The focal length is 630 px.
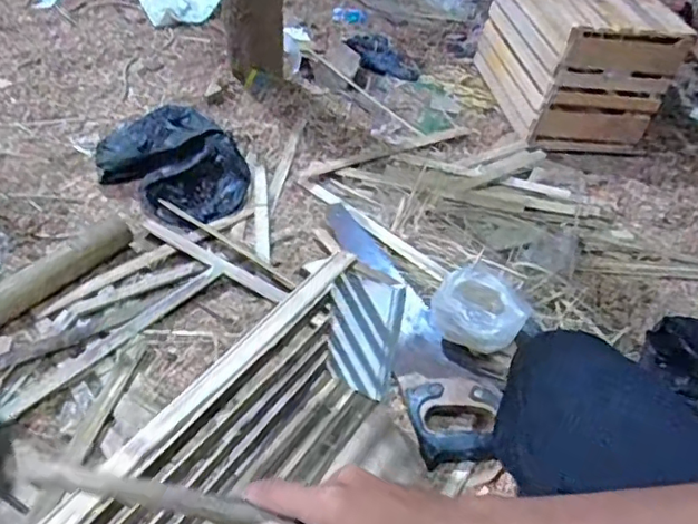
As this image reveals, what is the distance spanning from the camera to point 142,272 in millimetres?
1017

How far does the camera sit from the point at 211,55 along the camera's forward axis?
153.2cm

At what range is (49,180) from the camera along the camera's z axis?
1.179 metres

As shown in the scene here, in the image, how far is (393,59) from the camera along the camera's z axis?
155.5 cm

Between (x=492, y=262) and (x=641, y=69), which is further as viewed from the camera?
(x=641, y=69)

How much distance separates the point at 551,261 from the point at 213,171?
2.027ft

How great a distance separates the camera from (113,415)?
0.800 metres

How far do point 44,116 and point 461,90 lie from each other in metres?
0.926

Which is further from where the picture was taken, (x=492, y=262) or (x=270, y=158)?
(x=270, y=158)

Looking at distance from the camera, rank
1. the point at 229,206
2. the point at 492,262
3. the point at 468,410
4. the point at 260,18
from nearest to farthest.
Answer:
the point at 468,410 < the point at 492,262 < the point at 229,206 < the point at 260,18

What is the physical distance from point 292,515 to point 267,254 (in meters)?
0.704

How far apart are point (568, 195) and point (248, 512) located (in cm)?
97.1

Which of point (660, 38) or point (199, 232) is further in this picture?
point (660, 38)

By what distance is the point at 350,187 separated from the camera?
1176mm

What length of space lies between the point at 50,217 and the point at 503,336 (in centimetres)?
78.8

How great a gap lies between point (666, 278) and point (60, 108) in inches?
48.93

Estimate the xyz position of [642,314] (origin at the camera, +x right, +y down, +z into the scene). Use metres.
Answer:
(0.472, 0.085, 1.017)

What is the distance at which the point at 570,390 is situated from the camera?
0.640 meters

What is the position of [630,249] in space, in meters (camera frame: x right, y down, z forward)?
(0.499, -0.023, 1.123)

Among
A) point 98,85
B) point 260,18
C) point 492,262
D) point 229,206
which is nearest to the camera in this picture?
point 492,262

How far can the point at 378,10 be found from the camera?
1840mm

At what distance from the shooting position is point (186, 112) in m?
1.284

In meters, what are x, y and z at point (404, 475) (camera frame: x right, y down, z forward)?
(0.066, 0.256, 0.761)
